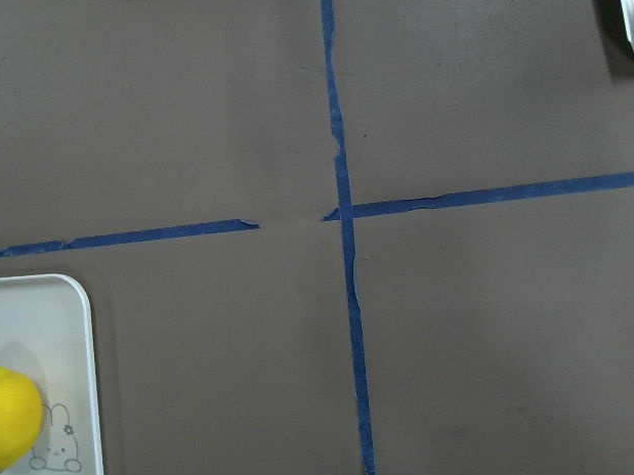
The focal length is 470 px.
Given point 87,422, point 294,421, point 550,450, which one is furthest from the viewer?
point 87,422

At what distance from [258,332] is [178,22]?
0.275m

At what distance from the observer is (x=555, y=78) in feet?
1.089

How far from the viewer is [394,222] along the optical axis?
0.363 meters

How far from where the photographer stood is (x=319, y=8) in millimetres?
376

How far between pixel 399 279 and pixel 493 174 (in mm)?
103

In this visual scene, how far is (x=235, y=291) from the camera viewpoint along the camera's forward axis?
0.399m

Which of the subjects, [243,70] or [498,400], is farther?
[243,70]

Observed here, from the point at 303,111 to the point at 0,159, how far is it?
0.311 metres

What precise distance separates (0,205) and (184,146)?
208mm

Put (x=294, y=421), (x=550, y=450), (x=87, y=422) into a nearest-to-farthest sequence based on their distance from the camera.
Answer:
1. (x=550, y=450)
2. (x=294, y=421)
3. (x=87, y=422)

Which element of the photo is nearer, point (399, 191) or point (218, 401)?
point (399, 191)

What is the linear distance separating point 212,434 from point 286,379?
0.085 metres

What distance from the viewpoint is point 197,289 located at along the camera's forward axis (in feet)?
1.338

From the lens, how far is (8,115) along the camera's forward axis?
45.8 centimetres

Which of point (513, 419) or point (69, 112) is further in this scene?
point (69, 112)

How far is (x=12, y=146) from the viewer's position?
17.98 inches

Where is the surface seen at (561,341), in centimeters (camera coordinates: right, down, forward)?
(17.3, 7.3, 33.5)

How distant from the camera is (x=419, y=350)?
0.360 meters

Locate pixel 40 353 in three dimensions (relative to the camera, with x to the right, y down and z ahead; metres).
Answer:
(-0.263, 0.111, 0.450)

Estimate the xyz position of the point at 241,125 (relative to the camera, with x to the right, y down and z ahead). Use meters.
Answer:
(-0.063, -0.094, 0.394)

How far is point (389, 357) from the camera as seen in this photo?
36.6 cm

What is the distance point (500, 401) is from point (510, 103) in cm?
21.6
